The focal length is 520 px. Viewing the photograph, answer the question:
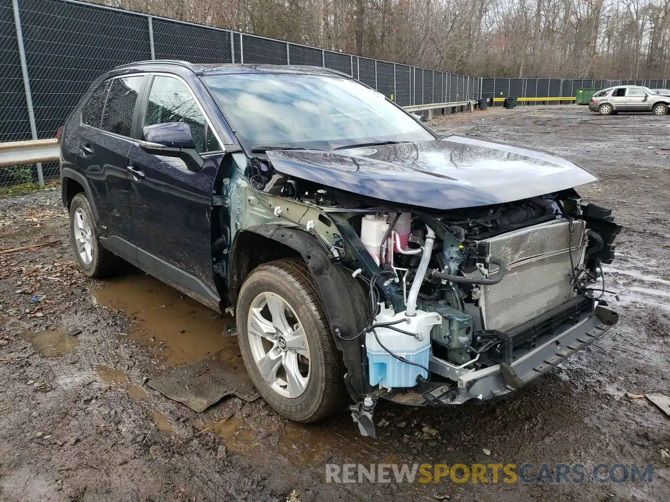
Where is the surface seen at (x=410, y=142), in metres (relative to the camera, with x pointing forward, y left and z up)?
(3.85, -0.56, 0.80)

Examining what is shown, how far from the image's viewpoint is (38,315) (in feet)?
14.8

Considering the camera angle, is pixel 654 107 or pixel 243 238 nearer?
pixel 243 238

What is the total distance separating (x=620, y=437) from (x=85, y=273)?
15.9 ft

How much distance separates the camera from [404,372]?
2422 millimetres

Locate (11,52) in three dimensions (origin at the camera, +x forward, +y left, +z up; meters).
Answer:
(8.61, 5.33, 3.28)

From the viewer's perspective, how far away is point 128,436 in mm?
2896

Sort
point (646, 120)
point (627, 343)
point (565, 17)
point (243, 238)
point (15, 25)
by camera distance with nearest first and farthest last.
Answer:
point (243, 238)
point (627, 343)
point (15, 25)
point (646, 120)
point (565, 17)

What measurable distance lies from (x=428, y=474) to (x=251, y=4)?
72.3ft

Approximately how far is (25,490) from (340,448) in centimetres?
153

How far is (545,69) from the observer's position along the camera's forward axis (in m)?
58.7

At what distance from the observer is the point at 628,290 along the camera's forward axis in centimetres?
478

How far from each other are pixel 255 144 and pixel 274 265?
0.82 meters

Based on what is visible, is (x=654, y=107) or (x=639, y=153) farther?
(x=654, y=107)

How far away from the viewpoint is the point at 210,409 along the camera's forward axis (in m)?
3.14

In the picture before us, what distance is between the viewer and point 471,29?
158 feet

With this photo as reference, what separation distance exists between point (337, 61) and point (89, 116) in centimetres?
1370

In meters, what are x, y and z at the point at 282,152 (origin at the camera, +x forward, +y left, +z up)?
(3.08, 0.31, 0.58)

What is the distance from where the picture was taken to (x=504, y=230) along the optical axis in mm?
2766

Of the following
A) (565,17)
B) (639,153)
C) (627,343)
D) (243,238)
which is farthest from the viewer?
(565,17)

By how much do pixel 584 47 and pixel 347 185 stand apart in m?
68.9

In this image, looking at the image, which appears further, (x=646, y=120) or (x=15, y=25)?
(x=646, y=120)

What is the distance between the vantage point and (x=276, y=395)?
9.85ft
